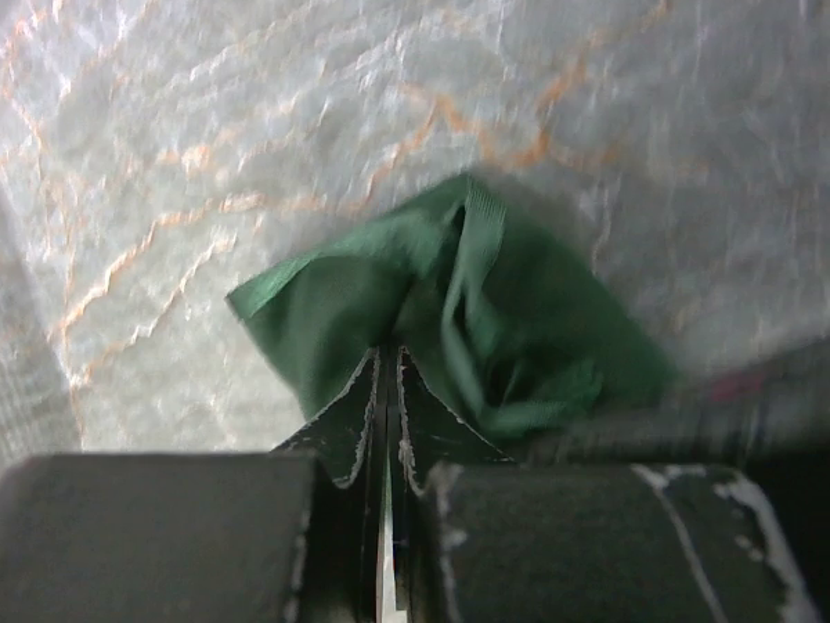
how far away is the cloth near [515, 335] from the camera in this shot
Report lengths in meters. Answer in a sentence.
The depth is 0.128 m.

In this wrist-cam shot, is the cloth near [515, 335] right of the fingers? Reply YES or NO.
YES

